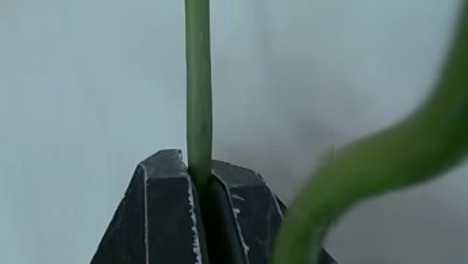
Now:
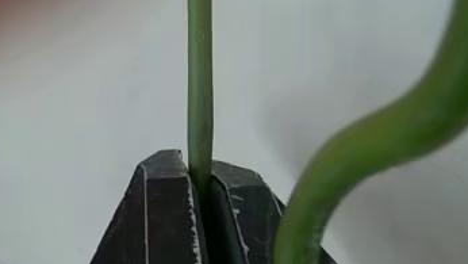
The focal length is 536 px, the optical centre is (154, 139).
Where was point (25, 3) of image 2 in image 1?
out of view
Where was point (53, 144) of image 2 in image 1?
out of view
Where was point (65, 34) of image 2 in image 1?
out of view
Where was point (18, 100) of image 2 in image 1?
out of view
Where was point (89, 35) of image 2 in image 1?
out of view
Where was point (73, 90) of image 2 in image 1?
out of view
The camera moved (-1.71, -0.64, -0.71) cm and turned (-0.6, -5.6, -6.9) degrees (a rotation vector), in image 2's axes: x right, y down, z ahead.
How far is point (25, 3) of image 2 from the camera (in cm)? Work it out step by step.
Same point in image 1: out of view, so can't triangulate
Depth ~ 18.1 cm
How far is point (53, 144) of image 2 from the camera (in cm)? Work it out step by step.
Same point in image 1: out of view, so can't triangulate
Depth ~ 18.8 cm
